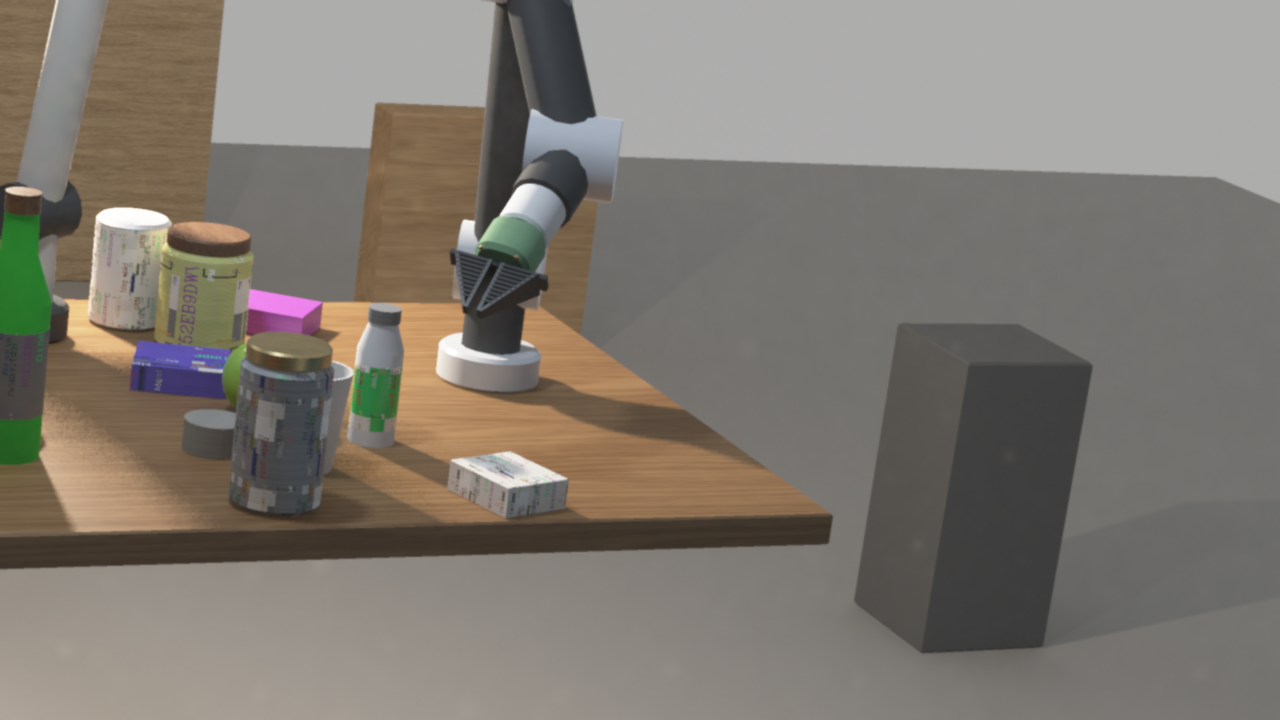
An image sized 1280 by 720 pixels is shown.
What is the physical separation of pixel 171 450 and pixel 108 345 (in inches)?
12.60

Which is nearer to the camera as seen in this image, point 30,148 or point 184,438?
point 184,438

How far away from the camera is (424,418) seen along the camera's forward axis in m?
2.798

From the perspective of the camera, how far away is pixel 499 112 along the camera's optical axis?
2.800 m

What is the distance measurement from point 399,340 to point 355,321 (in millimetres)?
427

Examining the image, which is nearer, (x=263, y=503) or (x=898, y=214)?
(x=263, y=503)

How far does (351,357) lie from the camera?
296.5cm

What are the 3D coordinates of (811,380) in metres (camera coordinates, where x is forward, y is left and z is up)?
(6.002, -0.347, -0.041)

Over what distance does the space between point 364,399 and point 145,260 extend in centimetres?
37.0

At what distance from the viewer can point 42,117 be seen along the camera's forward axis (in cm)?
280.5

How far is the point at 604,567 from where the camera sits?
4749 millimetres

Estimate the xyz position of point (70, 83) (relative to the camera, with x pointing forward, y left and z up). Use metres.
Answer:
(2.793, 0.535, 0.260)

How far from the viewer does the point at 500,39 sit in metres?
2.763

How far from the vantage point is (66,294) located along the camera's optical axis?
5892 millimetres

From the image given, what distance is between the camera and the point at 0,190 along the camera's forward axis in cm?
283.6

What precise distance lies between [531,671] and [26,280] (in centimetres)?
190.4

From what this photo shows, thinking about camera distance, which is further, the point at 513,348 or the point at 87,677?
the point at 87,677
